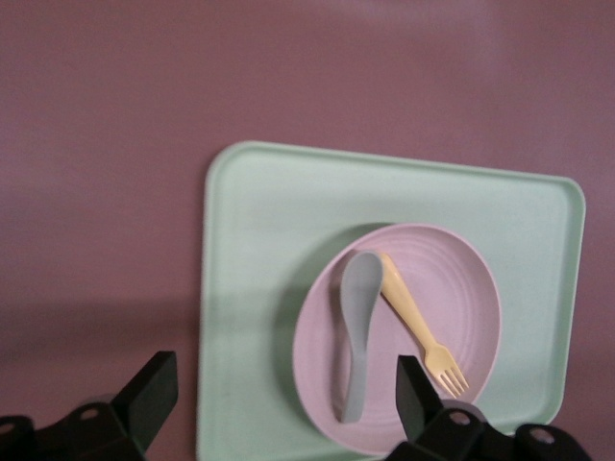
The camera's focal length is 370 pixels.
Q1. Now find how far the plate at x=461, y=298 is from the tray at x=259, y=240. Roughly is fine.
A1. 7 inches.

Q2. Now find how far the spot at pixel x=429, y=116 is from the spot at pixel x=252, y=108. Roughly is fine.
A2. 6 inches.

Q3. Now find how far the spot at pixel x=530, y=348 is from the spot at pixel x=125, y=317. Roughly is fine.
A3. 15 inches.

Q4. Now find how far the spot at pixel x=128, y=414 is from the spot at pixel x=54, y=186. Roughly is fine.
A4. 7 inches.

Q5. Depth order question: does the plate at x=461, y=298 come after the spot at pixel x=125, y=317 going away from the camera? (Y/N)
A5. Y.

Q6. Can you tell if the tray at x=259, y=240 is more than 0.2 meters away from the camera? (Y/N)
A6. Y.

